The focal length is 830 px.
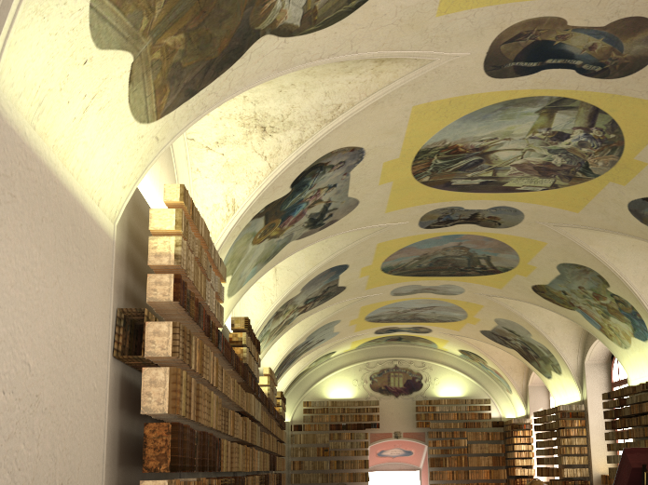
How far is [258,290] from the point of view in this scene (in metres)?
20.0

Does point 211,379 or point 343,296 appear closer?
point 211,379

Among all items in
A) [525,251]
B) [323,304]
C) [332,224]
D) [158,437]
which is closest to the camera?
[158,437]

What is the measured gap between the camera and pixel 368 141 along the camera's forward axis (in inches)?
527

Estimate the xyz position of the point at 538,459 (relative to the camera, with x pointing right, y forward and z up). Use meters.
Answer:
(8.06, 30.24, -8.16)

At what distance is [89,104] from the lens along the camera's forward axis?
6683 millimetres

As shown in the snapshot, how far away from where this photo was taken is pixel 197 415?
952 centimetres

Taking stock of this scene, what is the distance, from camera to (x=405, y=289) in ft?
87.0

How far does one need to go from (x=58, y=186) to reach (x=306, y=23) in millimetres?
3697

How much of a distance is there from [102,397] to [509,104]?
835 cm

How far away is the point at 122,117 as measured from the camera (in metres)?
7.39

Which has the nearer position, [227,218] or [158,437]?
[158,437]

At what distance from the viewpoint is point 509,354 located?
34816mm

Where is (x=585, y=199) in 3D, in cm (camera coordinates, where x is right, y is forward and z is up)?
(544, 1700, 90)

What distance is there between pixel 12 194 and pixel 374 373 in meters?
33.1

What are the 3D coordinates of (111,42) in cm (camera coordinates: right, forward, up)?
(-162, 655, 153)

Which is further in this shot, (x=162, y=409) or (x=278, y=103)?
(x=278, y=103)

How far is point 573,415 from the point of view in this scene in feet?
89.8

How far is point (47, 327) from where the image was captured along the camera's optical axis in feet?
20.0

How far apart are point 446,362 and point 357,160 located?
25.3m

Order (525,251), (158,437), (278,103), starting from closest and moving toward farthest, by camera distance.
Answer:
(158,437) < (278,103) < (525,251)

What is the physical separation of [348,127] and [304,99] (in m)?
1.06

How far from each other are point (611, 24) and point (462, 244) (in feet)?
35.6
